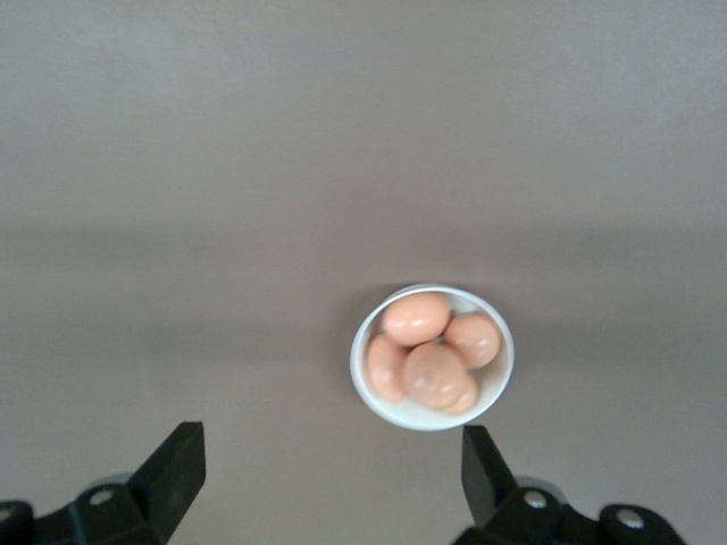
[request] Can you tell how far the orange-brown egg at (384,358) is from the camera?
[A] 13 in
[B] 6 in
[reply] A
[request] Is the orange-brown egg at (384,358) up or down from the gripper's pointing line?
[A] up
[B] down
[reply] B
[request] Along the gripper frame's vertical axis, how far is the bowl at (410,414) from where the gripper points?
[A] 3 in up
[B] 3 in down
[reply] B
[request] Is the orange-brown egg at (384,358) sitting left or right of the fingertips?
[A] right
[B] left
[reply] A
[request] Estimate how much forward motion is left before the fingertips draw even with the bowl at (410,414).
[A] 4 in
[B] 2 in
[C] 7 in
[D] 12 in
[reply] C
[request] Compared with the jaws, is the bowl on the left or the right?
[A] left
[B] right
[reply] B
